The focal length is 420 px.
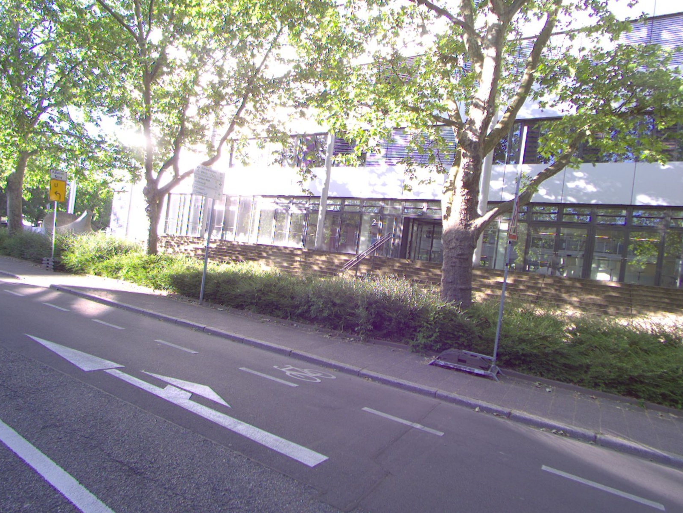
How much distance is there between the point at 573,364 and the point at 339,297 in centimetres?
477

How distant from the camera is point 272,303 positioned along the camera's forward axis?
10364 millimetres

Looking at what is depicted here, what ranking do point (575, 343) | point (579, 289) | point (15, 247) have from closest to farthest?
point (575, 343), point (579, 289), point (15, 247)

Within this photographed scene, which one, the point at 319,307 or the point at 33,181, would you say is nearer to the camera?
the point at 319,307

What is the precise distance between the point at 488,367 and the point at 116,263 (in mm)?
11858

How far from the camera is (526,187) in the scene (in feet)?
28.3

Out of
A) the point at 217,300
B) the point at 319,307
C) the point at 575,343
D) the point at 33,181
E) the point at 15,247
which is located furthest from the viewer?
the point at 33,181

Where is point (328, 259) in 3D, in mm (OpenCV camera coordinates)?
(-585, 128, 19082)

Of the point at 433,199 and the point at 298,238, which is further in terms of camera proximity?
the point at 298,238

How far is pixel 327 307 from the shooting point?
942 centimetres

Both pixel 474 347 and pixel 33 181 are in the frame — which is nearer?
pixel 474 347

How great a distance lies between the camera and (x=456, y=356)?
729 cm

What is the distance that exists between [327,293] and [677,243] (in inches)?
920

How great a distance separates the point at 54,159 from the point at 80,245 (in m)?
9.78

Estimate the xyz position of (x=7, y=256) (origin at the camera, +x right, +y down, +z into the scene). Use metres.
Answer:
(-14.30, 0.02, 17.52)

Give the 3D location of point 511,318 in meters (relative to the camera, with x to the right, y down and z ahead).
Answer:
(3.53, 1.25, 8.87)

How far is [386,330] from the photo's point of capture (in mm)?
8866

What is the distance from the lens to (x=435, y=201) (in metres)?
22.0

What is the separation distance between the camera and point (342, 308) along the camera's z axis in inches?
374

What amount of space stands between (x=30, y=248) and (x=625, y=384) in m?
19.5

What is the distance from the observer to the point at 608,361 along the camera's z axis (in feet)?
22.8

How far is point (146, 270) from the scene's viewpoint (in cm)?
1295

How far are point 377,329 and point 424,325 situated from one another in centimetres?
129
